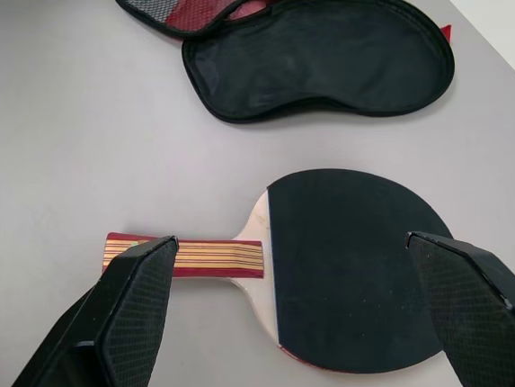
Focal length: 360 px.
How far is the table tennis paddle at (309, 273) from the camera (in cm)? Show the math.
Physical size ≈ 14.2 cm
Endpoints: (302, 361), (319, 169)
Size in the image = √((319 − 302)² + (361 − 169)²) = 193 px
Depth = focal length × physical size / size in the image = 360 × 14.2 / 193 = 26.5 cm
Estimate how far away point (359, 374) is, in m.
0.223
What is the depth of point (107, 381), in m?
0.062
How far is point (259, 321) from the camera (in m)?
0.228
